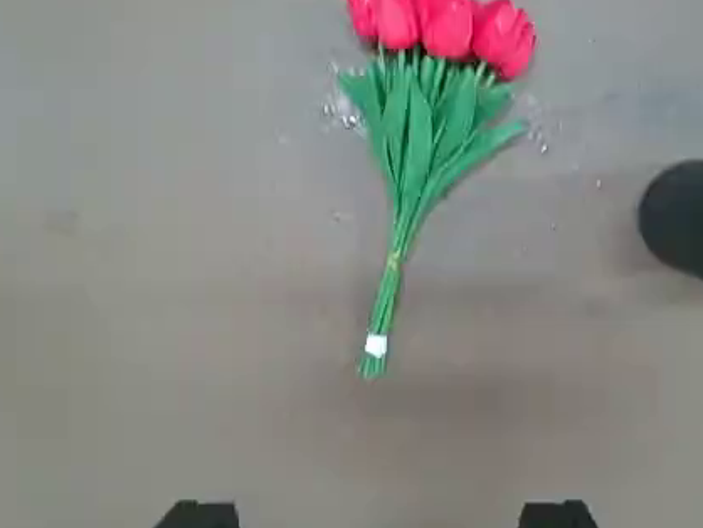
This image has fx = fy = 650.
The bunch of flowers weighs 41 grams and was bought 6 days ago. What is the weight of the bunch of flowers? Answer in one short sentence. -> The bunch of flowers weighs 41 grams.
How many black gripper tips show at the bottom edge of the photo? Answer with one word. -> Two
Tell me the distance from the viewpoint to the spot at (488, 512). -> 62.3 centimeters
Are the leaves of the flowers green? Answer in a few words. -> Yes, they are green.
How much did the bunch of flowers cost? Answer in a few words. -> Can't tell from the photo.
